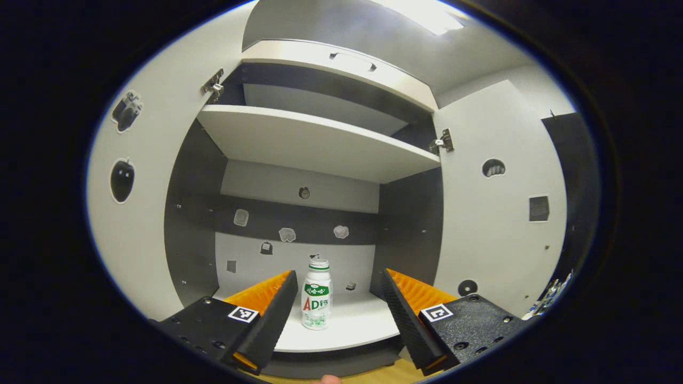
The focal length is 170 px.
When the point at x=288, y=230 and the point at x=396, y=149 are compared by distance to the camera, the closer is the point at x=396, y=149.
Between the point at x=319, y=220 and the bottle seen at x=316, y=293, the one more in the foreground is the bottle seen at x=316, y=293.
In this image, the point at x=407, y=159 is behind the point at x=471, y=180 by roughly 90 mm.
